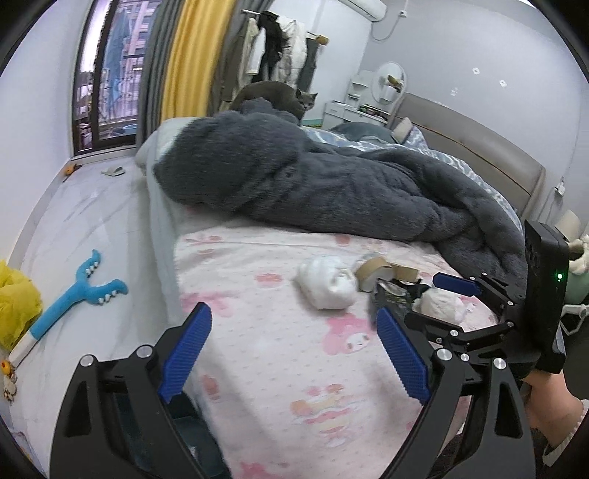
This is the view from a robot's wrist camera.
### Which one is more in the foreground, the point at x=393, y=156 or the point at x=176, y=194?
point at x=176, y=194

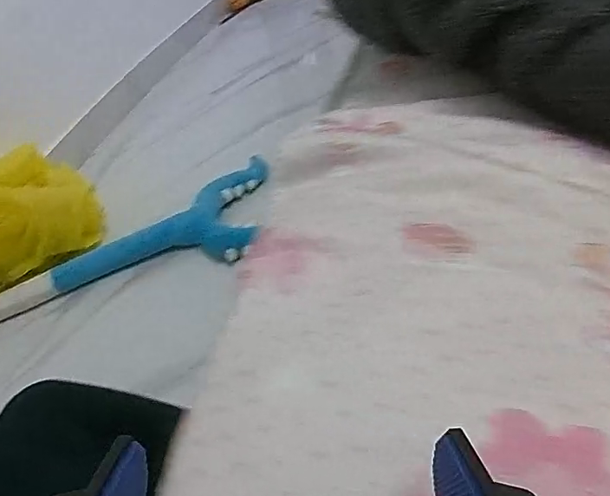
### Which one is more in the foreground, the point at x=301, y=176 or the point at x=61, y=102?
point at x=301, y=176

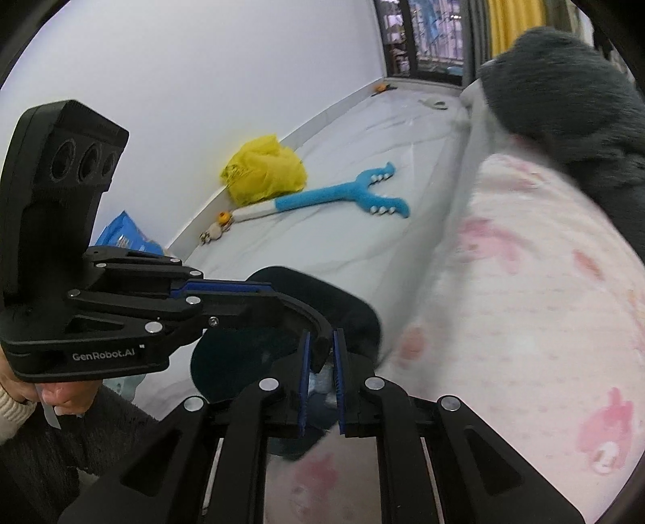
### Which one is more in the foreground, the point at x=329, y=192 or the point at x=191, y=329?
point at x=191, y=329

